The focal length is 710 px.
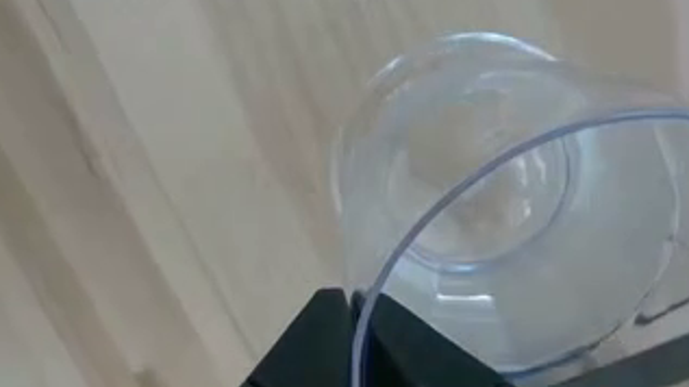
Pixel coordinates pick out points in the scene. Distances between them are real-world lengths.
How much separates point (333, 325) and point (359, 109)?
0.26 m

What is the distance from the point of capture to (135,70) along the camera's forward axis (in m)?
0.34

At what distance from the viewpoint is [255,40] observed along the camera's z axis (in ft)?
1.10

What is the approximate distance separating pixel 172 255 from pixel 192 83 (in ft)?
0.29

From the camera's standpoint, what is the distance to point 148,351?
0.37m

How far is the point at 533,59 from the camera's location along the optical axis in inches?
13.02

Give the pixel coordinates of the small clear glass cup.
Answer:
(564, 246)

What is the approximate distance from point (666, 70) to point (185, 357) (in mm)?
274

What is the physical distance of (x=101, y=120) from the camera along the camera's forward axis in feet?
1.13

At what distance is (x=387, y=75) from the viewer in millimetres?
335

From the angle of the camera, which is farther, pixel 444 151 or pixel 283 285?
pixel 283 285

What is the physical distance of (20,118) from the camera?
13.65 inches

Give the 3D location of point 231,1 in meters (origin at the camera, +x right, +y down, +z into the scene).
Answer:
(-0.054, -0.091, 0.332)

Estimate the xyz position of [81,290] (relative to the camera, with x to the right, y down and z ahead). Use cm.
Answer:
(-13.9, 5.1, 36.3)

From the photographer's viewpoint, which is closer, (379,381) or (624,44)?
(379,381)

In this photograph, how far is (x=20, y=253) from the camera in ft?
1.18

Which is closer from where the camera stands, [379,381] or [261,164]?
[379,381]
